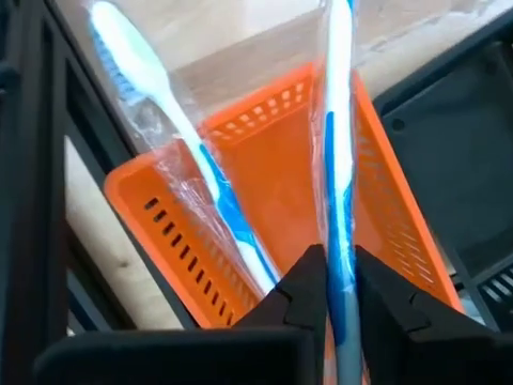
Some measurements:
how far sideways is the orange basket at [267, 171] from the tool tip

Left by 3.2cm

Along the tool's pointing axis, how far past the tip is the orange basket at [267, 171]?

10.8cm

